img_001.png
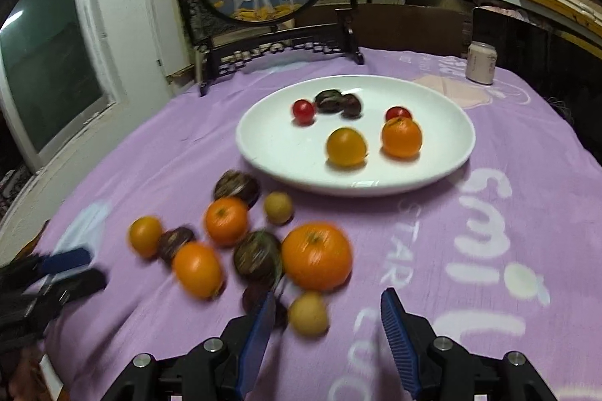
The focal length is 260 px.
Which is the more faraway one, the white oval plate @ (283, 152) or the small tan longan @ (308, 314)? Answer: white oval plate
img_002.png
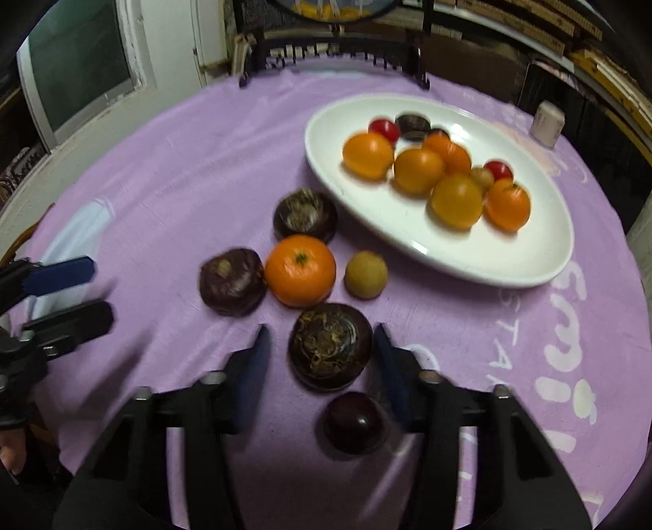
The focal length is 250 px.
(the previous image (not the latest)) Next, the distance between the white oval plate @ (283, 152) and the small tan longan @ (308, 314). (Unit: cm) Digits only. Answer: 18.0
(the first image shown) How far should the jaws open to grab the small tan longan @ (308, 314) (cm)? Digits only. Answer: 2.3
